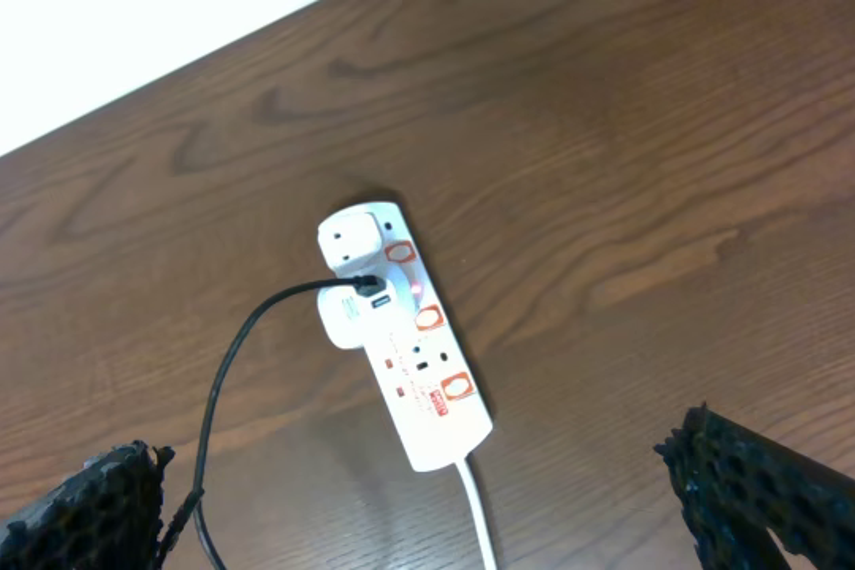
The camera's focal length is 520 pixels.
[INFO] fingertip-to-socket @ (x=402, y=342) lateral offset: 0.2 cm to the right
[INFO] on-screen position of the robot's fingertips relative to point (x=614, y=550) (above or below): above
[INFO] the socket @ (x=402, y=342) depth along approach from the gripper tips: 25.9 cm
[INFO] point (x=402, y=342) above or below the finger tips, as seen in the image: above
